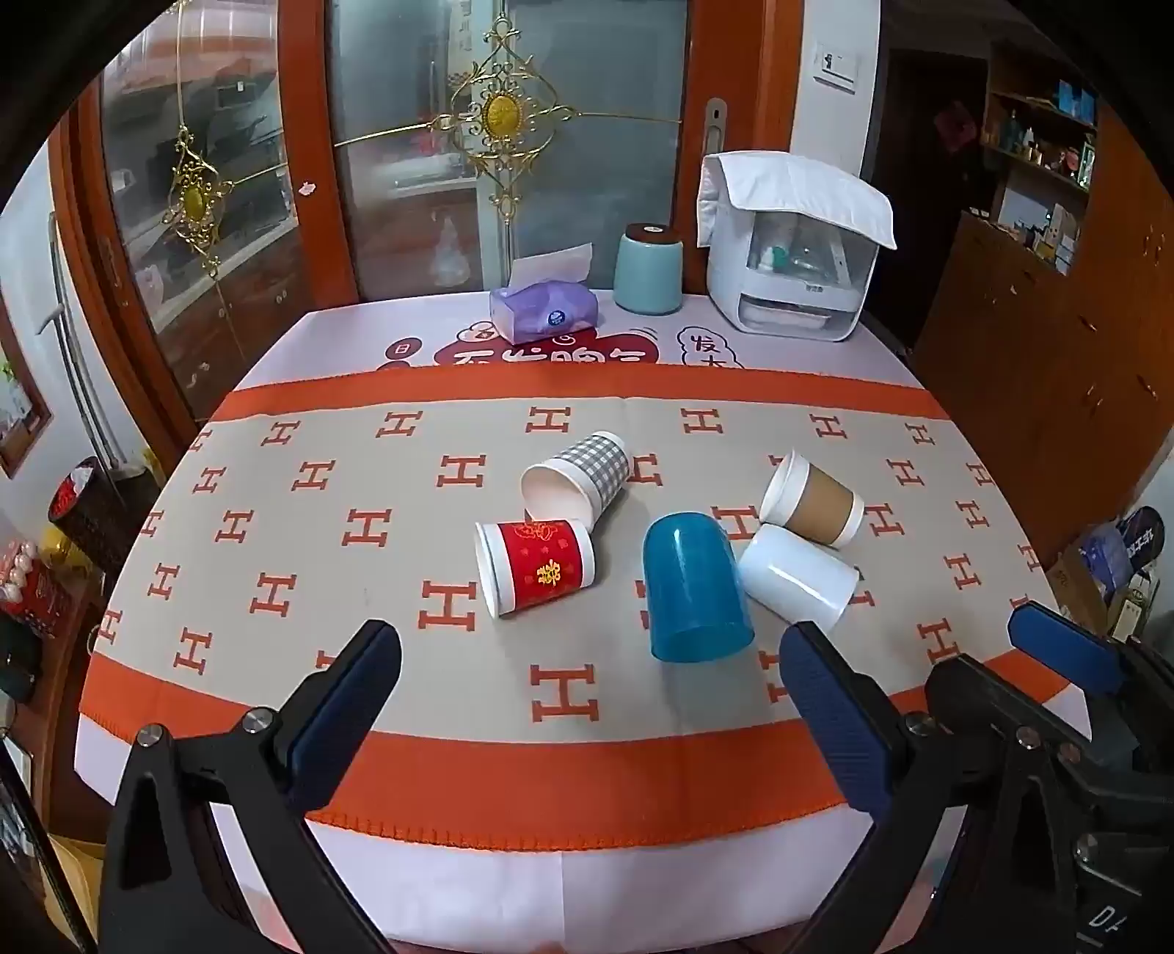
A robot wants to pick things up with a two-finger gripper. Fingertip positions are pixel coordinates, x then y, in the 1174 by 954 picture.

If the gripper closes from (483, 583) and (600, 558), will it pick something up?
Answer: Yes

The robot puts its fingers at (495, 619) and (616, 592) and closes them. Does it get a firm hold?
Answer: No

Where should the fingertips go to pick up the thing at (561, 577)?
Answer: [[479, 572], [596, 547]]

